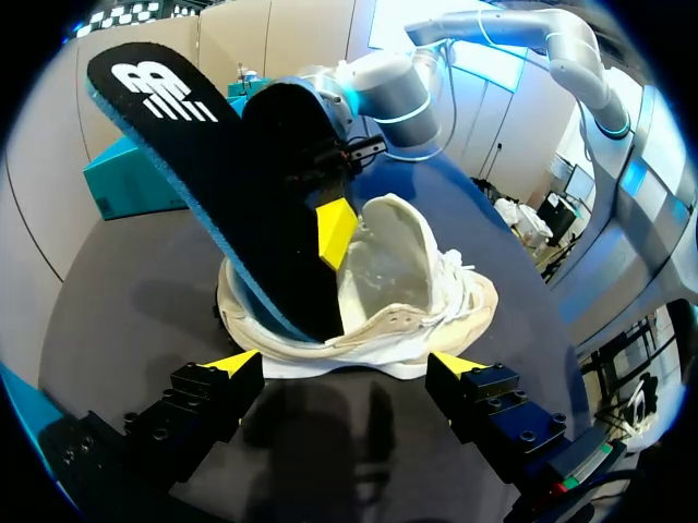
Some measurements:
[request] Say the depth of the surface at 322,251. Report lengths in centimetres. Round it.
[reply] 13 cm, roughly.
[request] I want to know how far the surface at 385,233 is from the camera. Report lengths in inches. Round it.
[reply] The depth is 6 in.
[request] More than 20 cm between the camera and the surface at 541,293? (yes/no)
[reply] Yes
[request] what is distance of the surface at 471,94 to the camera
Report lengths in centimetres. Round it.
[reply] Roughly 144 cm from the viewpoint.
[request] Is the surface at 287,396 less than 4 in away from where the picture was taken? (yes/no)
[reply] No
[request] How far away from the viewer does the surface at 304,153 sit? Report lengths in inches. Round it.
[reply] Roughly 7 in.
